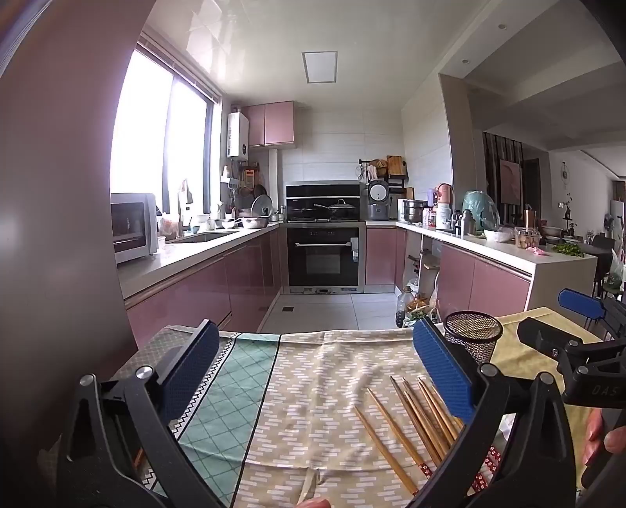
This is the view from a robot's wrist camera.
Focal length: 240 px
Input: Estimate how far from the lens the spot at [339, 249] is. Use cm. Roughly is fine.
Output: Maybe 256 cm.
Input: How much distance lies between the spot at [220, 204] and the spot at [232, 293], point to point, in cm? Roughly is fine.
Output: Looks like 131 cm.
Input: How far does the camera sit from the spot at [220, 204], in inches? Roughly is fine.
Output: I'd estimate 89 in.
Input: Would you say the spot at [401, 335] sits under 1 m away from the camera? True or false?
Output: true
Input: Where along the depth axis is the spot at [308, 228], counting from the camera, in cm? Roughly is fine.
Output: That's 253 cm.
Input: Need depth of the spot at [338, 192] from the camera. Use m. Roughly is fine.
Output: Estimated at 2.84 m.
